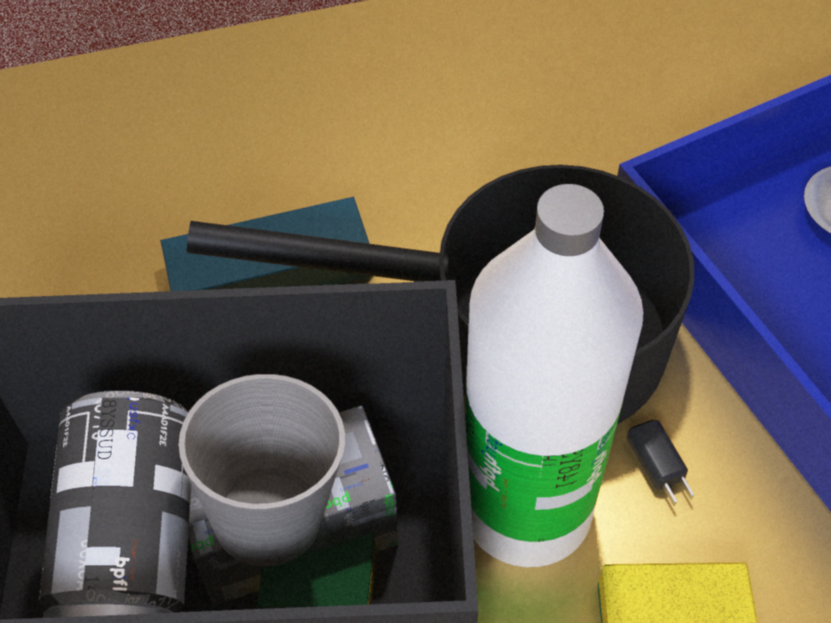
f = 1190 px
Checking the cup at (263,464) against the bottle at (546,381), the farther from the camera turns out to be the cup.
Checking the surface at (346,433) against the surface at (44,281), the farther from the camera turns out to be the surface at (44,281).
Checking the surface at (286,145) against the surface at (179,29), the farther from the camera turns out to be the surface at (179,29).
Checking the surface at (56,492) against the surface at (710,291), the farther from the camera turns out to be the surface at (710,291).
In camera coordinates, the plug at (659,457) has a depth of 31.4 inches.
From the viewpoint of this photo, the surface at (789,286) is 35.2 inches away.
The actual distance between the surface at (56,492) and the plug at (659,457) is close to 15.3 inches.
